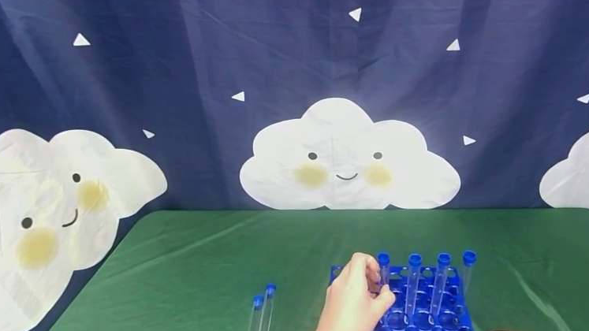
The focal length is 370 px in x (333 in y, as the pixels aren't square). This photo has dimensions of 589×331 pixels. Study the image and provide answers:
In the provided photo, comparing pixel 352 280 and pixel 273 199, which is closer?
pixel 352 280

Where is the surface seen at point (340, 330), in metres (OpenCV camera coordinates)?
(0.052, 0.206, 0.414)

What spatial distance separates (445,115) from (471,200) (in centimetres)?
23.3

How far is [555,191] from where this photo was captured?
70.3 cm

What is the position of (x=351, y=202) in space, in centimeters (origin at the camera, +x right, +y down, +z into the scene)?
(12.4, 9.0, 80.1)

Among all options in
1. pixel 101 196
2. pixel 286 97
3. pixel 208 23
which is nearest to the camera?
pixel 208 23

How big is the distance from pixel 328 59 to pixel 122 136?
44.6 centimetres

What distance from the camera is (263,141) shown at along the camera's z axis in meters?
0.757

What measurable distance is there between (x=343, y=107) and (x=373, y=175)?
0.175 metres

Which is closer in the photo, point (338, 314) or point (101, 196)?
point (338, 314)

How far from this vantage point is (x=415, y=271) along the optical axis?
1.506 ft

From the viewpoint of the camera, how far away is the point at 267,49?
643 millimetres

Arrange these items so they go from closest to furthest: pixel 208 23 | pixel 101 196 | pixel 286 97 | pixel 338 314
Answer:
pixel 338 314, pixel 208 23, pixel 286 97, pixel 101 196

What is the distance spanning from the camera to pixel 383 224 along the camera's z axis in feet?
2.480

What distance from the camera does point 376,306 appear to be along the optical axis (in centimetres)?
44.0

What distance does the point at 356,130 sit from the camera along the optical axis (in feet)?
2.315

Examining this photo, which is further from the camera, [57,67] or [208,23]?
[57,67]

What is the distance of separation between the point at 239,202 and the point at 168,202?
0.154 m

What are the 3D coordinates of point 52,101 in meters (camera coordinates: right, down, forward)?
(-0.407, -0.123, 0.717)

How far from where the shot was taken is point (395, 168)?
0.737 m

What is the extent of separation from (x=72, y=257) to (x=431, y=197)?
0.675m

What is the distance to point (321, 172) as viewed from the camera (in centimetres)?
77.3

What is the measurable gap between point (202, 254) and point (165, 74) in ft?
1.219
